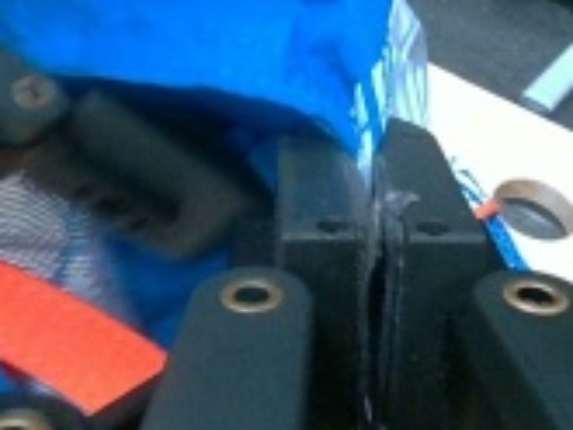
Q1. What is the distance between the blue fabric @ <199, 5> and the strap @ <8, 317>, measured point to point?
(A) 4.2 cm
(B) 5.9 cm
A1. B

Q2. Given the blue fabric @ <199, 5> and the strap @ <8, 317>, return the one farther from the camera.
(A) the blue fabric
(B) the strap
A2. B

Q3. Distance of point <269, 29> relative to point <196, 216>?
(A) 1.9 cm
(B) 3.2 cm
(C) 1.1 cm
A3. B

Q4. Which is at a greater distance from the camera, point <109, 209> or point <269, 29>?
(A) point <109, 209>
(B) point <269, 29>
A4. A

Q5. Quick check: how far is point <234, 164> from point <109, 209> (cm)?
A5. 2.5 cm

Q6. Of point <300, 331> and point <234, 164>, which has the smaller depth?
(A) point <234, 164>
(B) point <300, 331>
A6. B

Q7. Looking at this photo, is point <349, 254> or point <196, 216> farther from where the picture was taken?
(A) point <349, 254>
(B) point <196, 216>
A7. B

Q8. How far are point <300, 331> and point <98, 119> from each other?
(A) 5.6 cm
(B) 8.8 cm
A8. A

